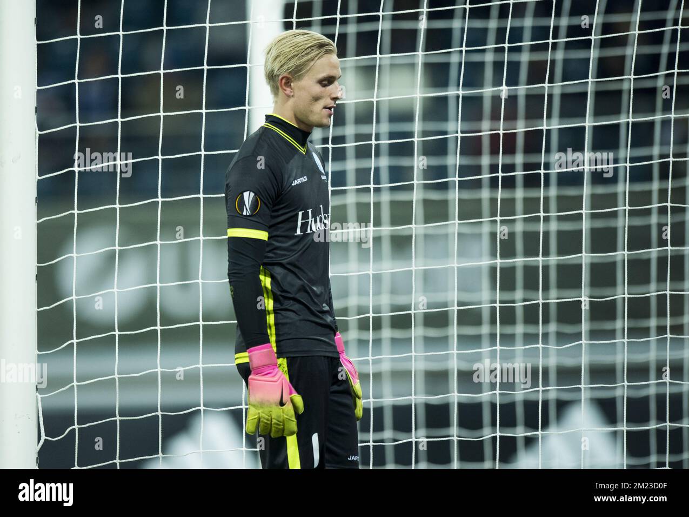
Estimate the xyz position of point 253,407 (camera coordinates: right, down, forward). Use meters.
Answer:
(-0.23, 0.38, 4.28)

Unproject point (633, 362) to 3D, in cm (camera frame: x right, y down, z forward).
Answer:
(194, 70, 1131)

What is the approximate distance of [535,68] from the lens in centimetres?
1218

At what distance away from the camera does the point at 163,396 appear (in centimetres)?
1097

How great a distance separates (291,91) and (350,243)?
593 cm

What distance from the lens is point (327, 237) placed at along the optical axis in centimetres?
464

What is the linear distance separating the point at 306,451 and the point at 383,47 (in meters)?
8.10

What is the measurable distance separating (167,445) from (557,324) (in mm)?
2836

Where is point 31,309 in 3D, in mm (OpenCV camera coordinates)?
(-970, 158, 5202)

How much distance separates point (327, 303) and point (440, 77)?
7791 millimetres

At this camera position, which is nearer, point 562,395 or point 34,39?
point 34,39

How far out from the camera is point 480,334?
35.7 feet

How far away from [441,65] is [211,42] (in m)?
1.87

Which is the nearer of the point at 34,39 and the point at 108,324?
the point at 34,39

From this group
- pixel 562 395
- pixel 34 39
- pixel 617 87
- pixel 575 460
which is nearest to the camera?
pixel 34 39

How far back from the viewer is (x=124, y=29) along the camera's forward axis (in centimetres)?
1349

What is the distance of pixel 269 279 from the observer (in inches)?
176

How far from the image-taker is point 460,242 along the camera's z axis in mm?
10782

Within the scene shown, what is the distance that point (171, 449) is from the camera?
955 cm

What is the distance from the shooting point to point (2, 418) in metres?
5.14

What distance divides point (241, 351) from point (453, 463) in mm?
3815

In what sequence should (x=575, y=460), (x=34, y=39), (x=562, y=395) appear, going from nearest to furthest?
(x=34, y=39), (x=575, y=460), (x=562, y=395)

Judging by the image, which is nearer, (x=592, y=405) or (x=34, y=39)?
(x=34, y=39)
